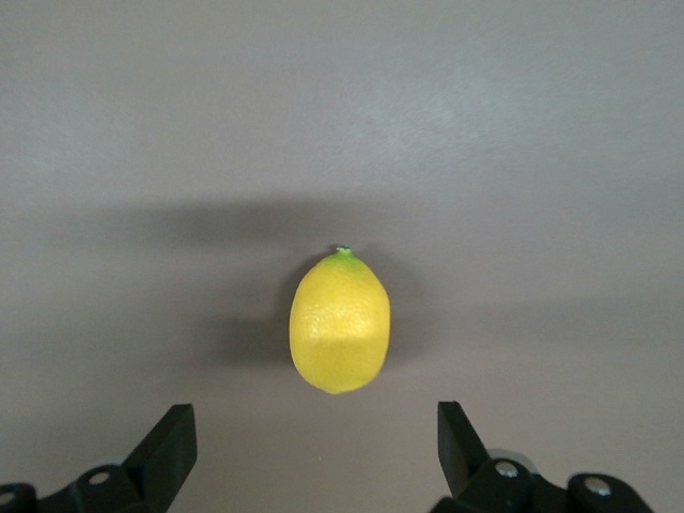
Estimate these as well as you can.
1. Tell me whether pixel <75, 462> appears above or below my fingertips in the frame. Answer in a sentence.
In the frame, pixel <75, 462> is below the fingertips.
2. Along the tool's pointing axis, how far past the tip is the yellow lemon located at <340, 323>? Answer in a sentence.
Moving straight along its axis, the tool tip reaches the level of the yellow lemon located at <340, 323> after 0.061 meters.
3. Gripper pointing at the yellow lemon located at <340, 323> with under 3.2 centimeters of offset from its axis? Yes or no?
Yes
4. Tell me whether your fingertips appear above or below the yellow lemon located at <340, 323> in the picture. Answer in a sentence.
In the picture, the fingertips are below the yellow lemon located at <340, 323>.
